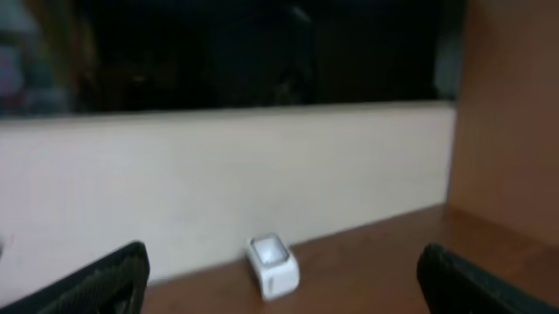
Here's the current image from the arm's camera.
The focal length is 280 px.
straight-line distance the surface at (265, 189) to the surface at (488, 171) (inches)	29
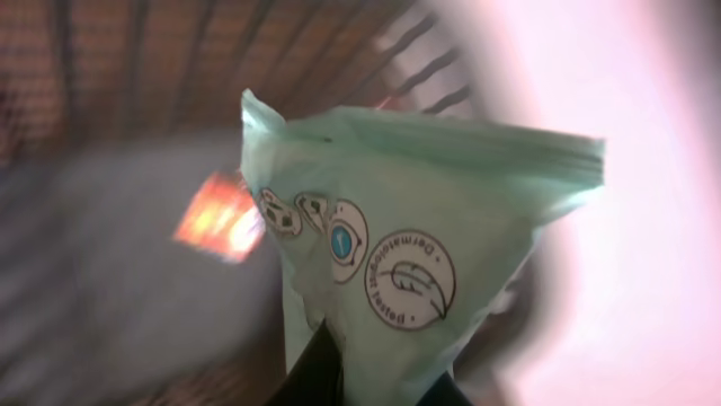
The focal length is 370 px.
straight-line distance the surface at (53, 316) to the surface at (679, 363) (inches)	26
